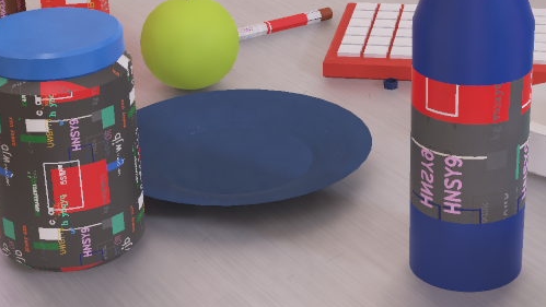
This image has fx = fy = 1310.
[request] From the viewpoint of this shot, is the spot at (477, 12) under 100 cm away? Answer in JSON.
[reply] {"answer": true}
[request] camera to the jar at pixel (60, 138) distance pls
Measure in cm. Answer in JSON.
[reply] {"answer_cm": 66.6}
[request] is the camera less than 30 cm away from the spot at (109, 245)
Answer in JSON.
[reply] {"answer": false}
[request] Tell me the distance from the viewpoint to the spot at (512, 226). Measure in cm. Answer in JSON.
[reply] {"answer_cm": 66.6}
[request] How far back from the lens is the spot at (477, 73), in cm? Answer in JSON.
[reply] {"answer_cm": 62.1}
